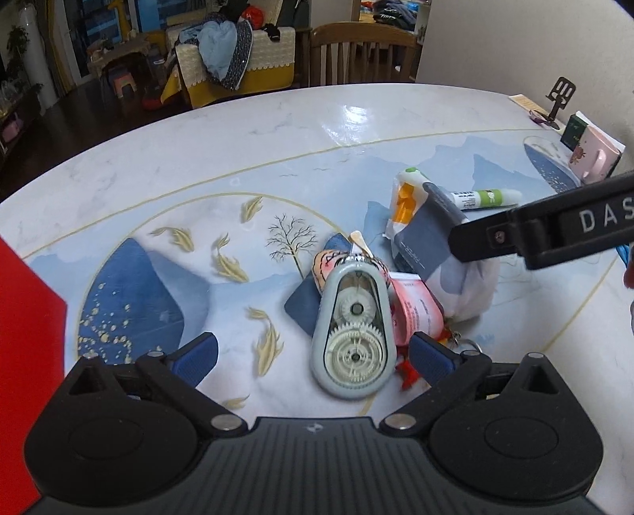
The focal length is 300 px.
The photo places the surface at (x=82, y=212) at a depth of 257 mm.
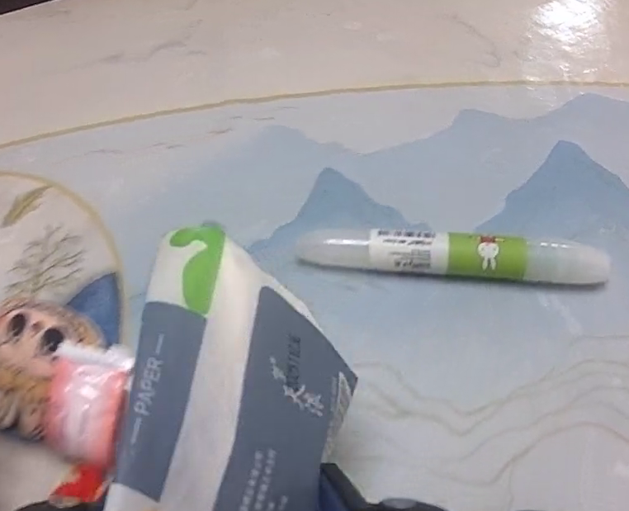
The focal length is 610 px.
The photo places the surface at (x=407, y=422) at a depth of 233 mm.
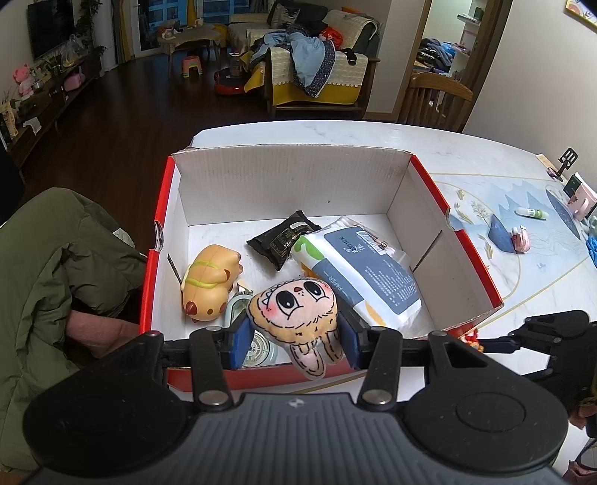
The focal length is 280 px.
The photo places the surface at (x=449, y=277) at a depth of 260 mm.
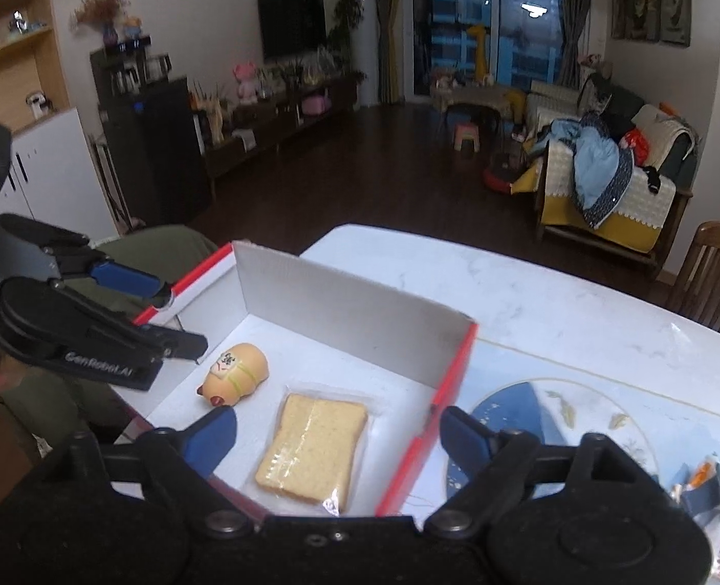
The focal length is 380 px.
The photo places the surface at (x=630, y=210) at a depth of 1474 mm.
